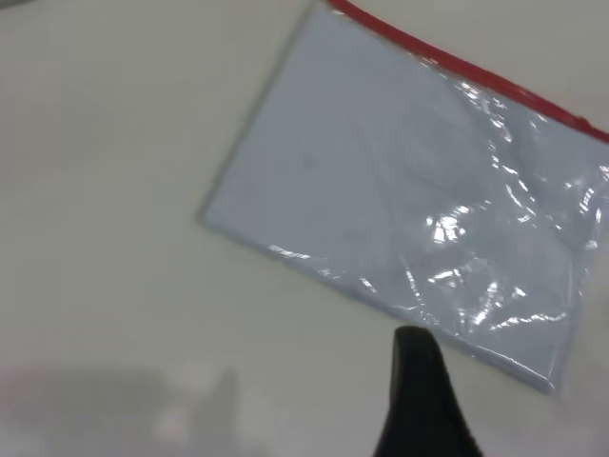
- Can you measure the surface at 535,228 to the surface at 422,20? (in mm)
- roughly 201 mm
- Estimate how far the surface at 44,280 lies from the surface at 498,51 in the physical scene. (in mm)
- roughly 405 mm
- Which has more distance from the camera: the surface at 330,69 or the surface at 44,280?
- the surface at 330,69
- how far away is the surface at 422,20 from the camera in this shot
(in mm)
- roughly 505 mm
